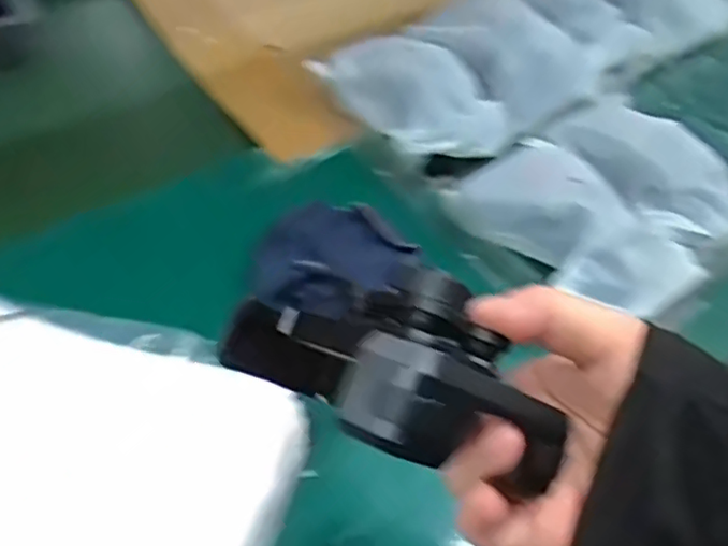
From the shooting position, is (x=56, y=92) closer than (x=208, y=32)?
Yes

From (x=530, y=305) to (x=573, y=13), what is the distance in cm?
41.9

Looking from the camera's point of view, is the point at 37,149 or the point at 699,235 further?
the point at 37,149

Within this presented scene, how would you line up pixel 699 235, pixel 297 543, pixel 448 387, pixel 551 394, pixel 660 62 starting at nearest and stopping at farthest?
pixel 448 387 → pixel 551 394 → pixel 297 543 → pixel 699 235 → pixel 660 62

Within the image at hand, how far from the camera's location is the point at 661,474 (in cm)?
21.5

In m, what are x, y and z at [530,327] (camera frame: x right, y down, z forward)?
(0.060, 0.019, 0.238)

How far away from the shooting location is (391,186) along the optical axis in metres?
0.513

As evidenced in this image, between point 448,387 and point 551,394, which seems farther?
point 551,394

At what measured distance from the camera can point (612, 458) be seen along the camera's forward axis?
0.222 meters

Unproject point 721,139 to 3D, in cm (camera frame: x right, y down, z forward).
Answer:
(32.4, -12.1, 60.2)

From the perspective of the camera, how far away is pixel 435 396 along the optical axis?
195mm

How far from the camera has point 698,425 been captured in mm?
214

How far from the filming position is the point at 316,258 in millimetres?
433

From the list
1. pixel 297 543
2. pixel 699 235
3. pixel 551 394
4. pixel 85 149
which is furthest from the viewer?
pixel 85 149

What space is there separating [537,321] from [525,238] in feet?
0.817

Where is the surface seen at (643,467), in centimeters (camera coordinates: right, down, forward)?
(9.1, 6.3, 21.7)

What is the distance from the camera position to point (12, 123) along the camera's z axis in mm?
572

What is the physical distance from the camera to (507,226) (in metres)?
0.487

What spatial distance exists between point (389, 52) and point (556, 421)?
39.4 centimetres

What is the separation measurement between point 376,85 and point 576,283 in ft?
0.754

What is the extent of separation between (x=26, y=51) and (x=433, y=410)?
1.859 feet

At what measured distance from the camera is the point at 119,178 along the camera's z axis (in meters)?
0.566
